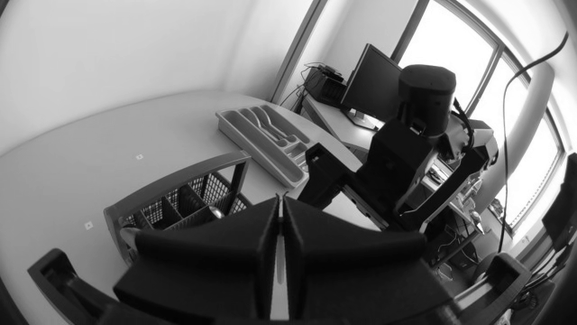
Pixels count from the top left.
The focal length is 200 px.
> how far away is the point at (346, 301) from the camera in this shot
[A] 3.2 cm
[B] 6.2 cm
A
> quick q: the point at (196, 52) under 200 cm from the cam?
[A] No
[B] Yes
B
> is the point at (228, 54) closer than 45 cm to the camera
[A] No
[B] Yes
A
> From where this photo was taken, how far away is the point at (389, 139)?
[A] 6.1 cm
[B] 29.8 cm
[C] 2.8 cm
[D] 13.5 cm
D
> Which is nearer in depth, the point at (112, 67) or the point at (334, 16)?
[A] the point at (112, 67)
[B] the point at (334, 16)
A
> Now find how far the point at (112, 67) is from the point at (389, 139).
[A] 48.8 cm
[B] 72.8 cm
B
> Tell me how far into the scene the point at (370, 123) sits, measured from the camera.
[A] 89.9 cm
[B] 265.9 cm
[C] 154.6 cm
C
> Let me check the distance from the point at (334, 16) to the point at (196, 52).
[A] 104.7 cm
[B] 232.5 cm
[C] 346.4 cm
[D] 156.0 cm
D
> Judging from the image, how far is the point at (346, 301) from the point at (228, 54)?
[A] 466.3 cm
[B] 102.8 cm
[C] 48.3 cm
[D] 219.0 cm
B
